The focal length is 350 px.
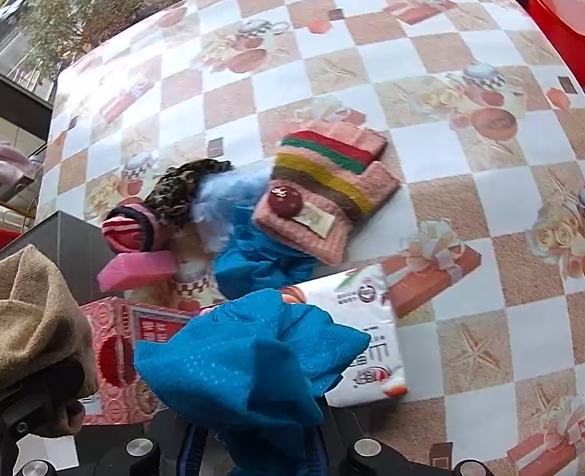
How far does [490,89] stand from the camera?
318mm

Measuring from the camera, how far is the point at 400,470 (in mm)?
65

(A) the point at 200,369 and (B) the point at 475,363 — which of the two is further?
(B) the point at 475,363

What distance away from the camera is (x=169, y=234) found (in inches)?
14.05

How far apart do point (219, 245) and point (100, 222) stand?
0.643 ft

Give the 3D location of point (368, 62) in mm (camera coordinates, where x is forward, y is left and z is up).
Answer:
(365, -90, 203)

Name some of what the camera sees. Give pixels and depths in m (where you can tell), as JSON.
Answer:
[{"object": "striped band", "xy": [131, 231]}, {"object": "tan cloth", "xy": [17, 316], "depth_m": 0.100}, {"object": "leopard scrunchie", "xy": [181, 184], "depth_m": 0.316}, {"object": "striped pink glove", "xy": [323, 197], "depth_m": 0.295}, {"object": "blue cloth", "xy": [250, 362], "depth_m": 0.079}, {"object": "tissue pack", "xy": [370, 328]}]

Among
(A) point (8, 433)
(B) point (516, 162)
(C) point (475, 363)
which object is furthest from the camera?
(B) point (516, 162)

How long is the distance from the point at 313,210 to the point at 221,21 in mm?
367

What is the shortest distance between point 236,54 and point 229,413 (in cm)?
45.6

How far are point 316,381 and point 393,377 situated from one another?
141 mm

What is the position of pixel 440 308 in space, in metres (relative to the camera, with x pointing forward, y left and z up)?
(0.277, -0.127, -0.056)

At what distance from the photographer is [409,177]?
31.6cm

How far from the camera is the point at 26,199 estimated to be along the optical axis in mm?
1076

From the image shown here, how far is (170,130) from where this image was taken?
0.415 m

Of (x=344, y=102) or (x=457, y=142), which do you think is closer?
(x=457, y=142)

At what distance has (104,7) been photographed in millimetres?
3358

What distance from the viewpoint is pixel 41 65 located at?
3566 mm
